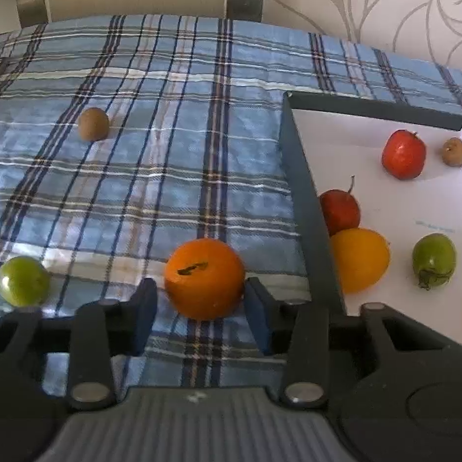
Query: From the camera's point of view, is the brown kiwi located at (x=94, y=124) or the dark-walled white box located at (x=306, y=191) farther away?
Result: Of the two, the dark-walled white box located at (x=306, y=191) and the brown kiwi located at (x=94, y=124), the farther is the brown kiwi.
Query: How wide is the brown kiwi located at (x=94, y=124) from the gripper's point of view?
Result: A grasp on the brown kiwi located at (x=94, y=124) requires a jaw opening of about 2.5 centimeters.
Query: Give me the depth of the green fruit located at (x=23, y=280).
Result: The camera's distance to the green fruit located at (x=23, y=280) comes out to 16.1 centimeters.
